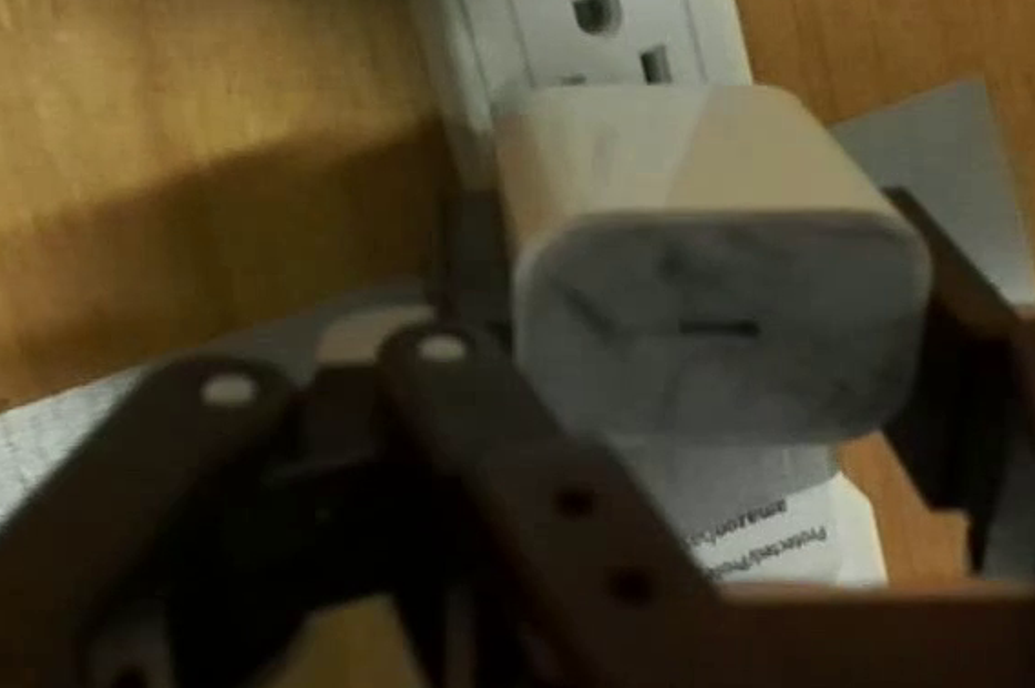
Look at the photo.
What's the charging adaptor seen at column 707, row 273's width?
My estimate is 4.3 cm.
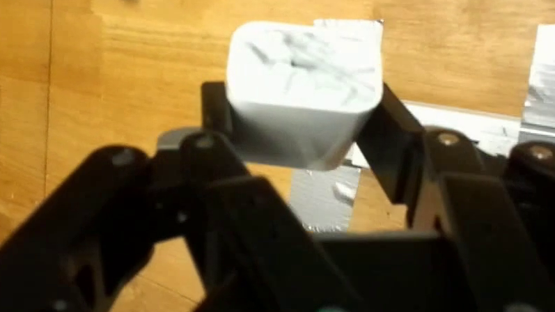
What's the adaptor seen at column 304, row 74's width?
My estimate is 4.3 cm.
